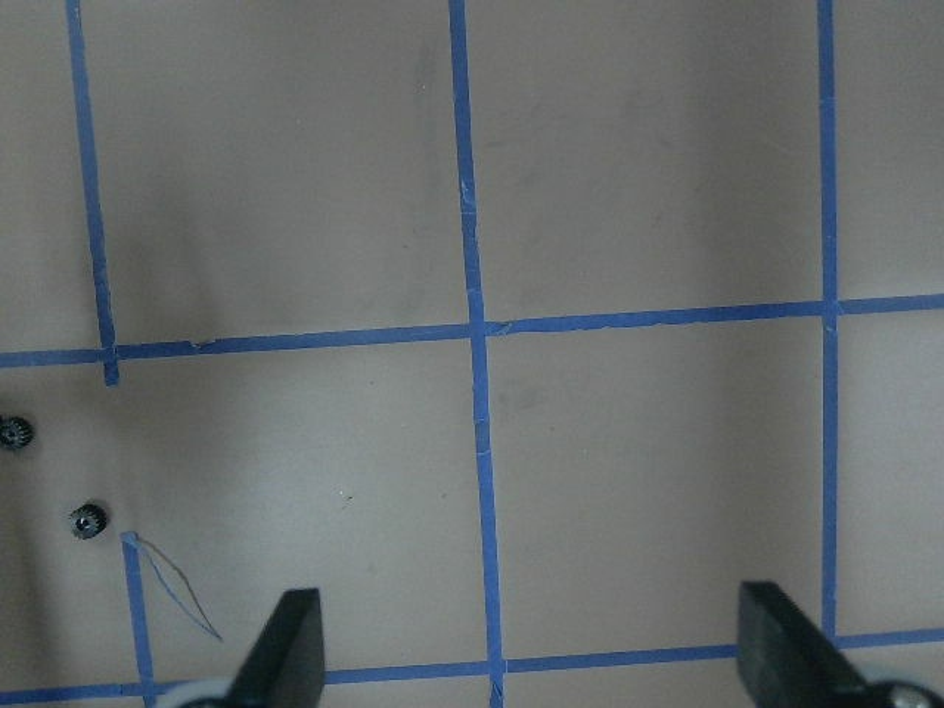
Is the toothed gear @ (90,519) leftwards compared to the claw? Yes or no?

yes

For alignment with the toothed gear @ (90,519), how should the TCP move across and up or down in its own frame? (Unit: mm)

270 to the left and 86 down

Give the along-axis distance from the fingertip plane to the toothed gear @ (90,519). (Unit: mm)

289

